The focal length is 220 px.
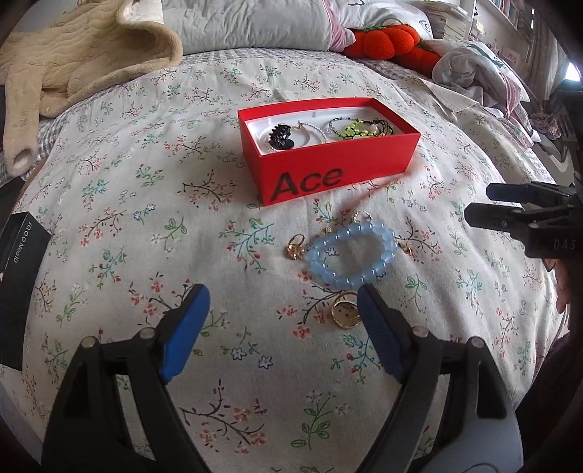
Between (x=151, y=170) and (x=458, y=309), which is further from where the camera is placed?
(x=151, y=170)

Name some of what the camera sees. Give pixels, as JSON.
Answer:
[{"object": "orange plush", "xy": [386, 40]}, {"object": "gold ring", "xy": [344, 314]}, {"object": "silver ring", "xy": [362, 215]}, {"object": "beige blanket", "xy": [83, 55]}, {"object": "black phone box", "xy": [22, 247]}, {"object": "blue bead bracelet", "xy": [317, 256]}]

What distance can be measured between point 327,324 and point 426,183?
8.27 inches

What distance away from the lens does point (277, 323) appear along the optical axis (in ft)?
0.466

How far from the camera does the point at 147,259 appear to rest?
6.41 inches

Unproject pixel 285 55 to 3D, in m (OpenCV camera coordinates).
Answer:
(0.009, -0.453, 0.458)

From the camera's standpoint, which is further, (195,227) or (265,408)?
(195,227)

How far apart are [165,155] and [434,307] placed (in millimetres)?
323

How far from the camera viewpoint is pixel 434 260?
169 mm

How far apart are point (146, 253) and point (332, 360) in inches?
6.58

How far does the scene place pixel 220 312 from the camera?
0.477ft

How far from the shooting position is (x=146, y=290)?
14.7 cm

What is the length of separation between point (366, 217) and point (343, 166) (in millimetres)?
52

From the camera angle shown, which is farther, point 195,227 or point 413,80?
point 413,80

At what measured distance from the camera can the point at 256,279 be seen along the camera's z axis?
0.163 metres

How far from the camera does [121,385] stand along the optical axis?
9.7cm

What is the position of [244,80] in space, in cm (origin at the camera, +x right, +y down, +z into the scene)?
(-7.4, -29.7, 37.2)

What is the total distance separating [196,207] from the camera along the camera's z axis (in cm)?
19.3
